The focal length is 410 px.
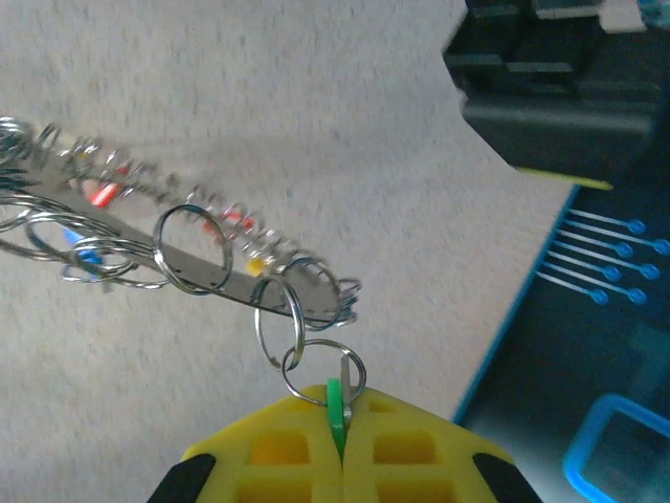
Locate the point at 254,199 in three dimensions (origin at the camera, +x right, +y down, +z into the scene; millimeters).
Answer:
(-64, -44, 323)

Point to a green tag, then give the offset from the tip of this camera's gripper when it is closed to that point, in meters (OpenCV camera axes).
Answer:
(335, 402), offset (-0.002, -0.006, -0.013)

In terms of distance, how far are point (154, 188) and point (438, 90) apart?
0.278 metres

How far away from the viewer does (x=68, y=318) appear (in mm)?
274

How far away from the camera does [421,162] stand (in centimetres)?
41.3

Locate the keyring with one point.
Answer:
(228, 258)

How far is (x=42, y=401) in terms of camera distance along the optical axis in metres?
0.280

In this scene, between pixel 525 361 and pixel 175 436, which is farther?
pixel 525 361

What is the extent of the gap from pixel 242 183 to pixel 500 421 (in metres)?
0.525

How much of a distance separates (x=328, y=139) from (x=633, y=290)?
18.78 inches

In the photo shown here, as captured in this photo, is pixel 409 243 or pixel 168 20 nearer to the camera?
pixel 168 20

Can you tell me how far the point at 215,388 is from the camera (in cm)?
35.8

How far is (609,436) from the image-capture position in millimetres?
511

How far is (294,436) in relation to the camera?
0.232 feet

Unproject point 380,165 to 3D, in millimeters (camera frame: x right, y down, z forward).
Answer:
(41, -85, 385)

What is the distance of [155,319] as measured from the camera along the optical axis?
12.14 inches

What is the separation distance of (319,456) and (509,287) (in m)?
0.584

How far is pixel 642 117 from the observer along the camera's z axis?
11.0 cm
